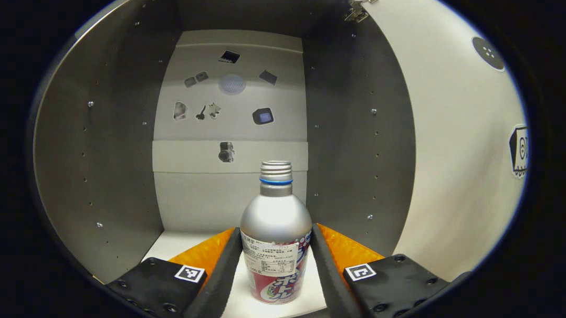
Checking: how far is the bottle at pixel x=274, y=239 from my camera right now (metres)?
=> 0.104
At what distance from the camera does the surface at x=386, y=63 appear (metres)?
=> 0.155
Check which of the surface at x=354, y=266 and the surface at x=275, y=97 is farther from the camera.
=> surface at x=275, y=97
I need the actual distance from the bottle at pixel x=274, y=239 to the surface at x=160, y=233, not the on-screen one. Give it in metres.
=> 0.344
